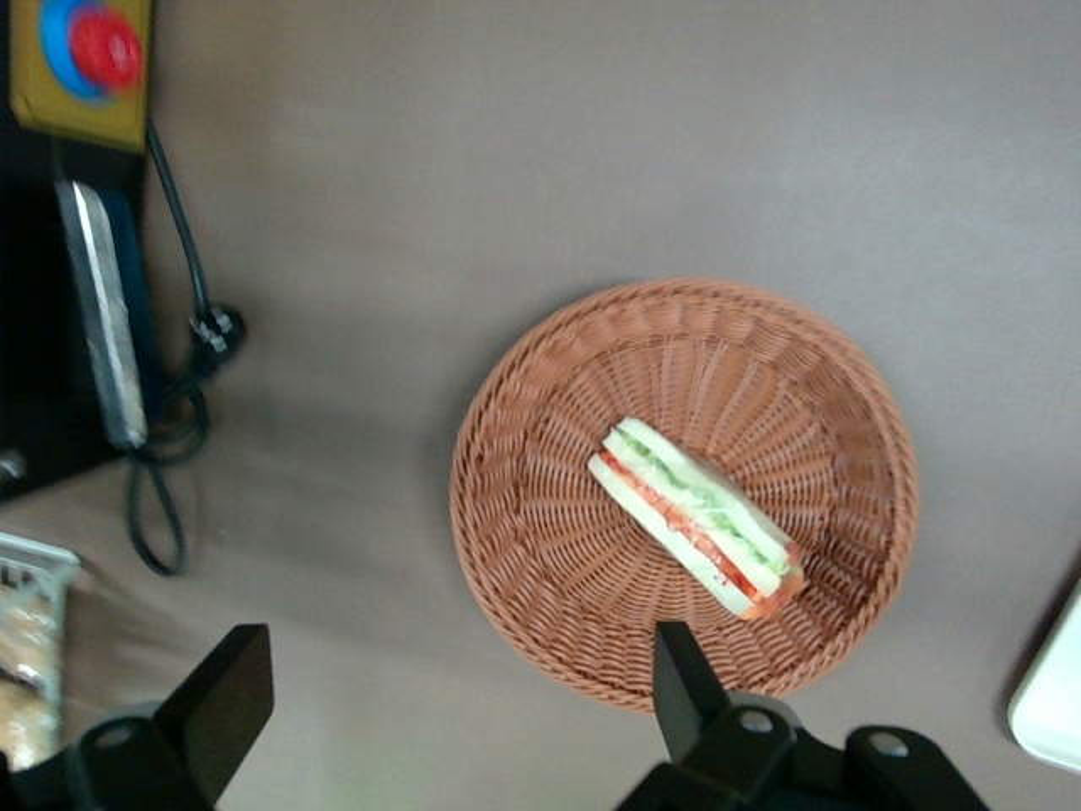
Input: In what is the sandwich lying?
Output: In a round wicker basket.
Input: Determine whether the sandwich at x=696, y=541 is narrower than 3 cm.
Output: no
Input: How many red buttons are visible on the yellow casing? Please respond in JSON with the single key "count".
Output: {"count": 1}
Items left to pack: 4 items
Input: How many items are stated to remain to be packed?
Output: 4 items
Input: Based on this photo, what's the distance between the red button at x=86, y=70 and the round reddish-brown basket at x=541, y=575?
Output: 42.1 cm
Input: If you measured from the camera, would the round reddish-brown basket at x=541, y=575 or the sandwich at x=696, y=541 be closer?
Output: the sandwich
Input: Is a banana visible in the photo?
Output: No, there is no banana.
